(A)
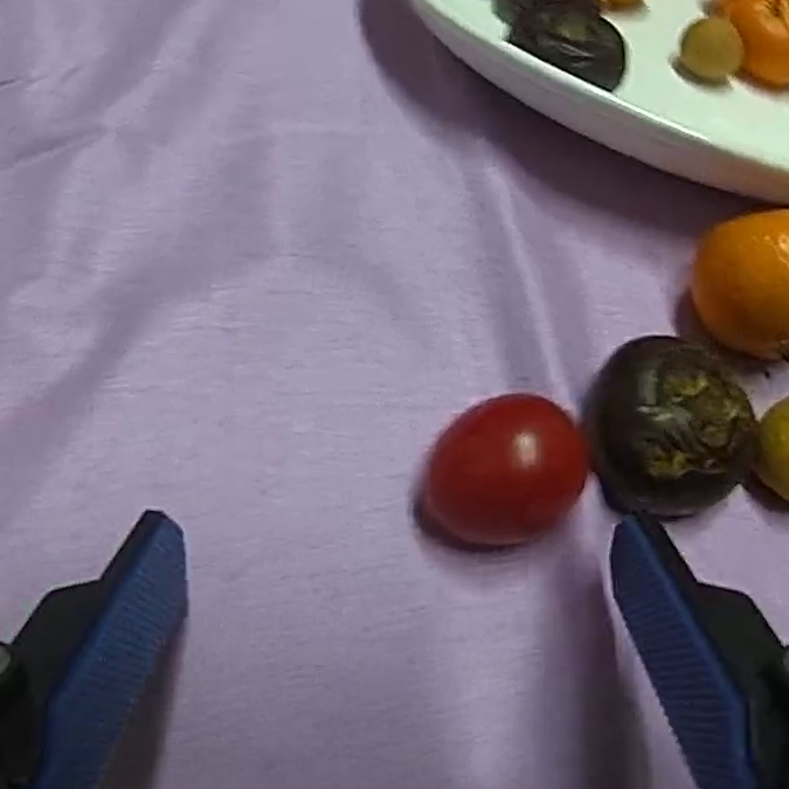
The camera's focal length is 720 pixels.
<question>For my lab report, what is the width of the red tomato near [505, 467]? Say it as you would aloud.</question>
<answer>three centimetres</answer>
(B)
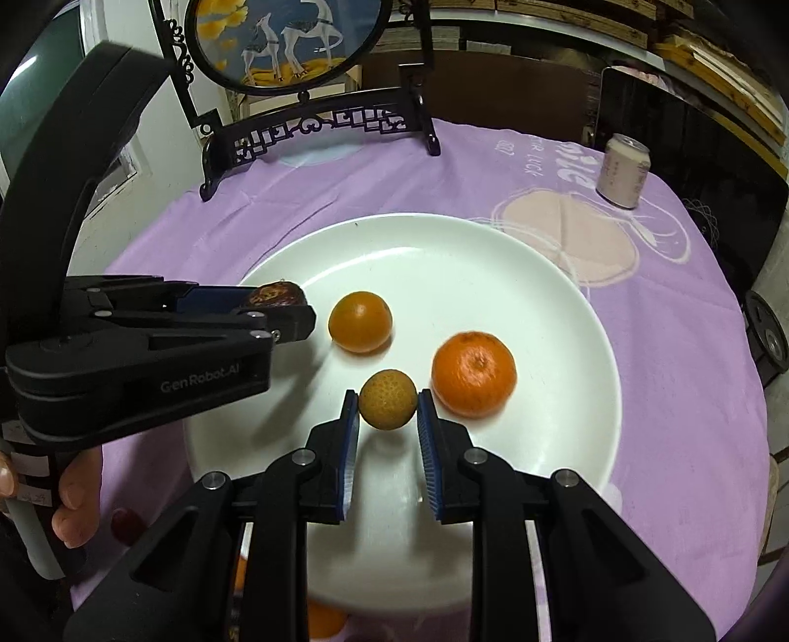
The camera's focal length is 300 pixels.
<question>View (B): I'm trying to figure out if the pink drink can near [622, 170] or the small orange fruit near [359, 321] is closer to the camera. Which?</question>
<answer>the small orange fruit</answer>
